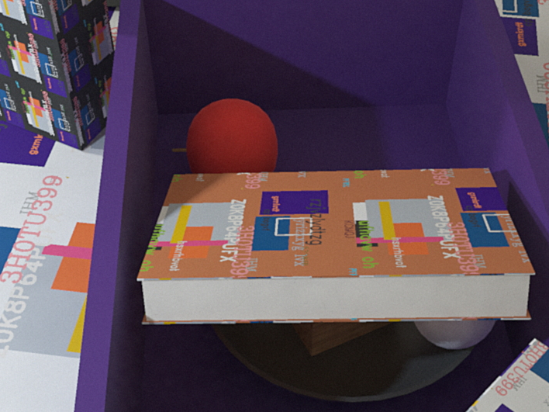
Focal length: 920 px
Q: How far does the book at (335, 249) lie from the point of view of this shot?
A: Approx. 47.7 cm.
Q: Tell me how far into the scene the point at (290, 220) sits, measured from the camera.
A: Approx. 51.0 cm.
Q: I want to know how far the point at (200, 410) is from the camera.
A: Approx. 55.1 cm.
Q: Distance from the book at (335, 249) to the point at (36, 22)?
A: Approx. 29.1 cm.
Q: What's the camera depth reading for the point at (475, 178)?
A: Approx. 55.3 cm.
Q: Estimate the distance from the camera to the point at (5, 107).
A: Approx. 72.1 cm.
